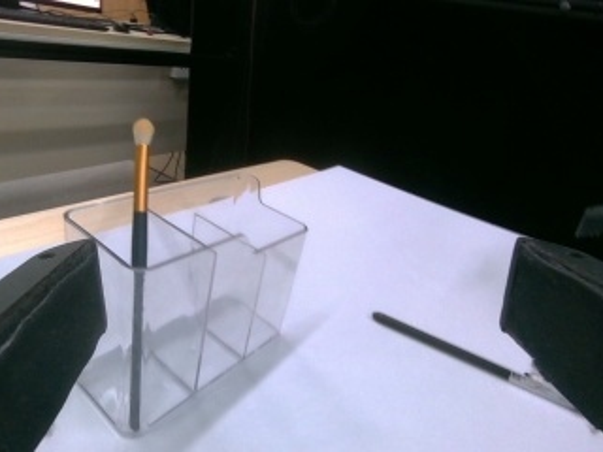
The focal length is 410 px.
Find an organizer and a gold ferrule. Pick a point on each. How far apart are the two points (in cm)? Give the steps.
Organizer: pixel (210, 287), depth ≈ 19.5 cm
Gold ferrule: pixel (140, 159), depth ≈ 21.2 cm
Gap across the image ≈ 7.5 cm
Depth gap = 21.2 - 19.5 = 1.7 cm
Total distance = sqrt(gap across the image^2 + depth gap^2) = sqrt(7.5^2 + 1.7^2) = 7.7 cm
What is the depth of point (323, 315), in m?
0.318
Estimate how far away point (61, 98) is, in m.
1.432
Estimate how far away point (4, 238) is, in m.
0.373
